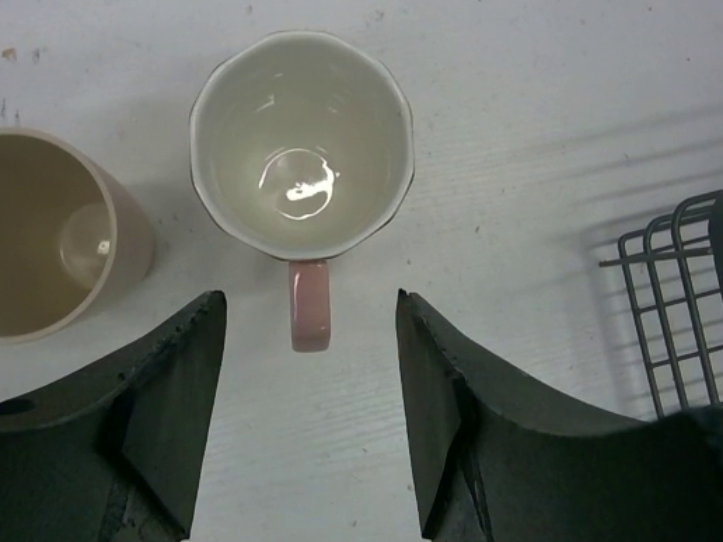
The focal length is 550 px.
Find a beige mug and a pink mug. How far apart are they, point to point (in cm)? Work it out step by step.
Beige mug: pixel (4, 231), depth ≈ 24.9 cm
Pink mug: pixel (301, 146), depth ≈ 30.1 cm
Difference in the image plane ≈ 14.2 cm
Depth difference = 30.1 - 24.9 = 5.2 cm
Total distance = sqrt(difference in the image plane^2 + depth difference^2) = sqrt(14.2^2 + 5.2^2) = 15.1 cm
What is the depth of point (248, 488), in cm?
29.6
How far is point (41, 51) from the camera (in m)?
0.30
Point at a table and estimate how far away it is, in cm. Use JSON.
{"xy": [552, 25], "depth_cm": 32.1}
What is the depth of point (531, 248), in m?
0.31
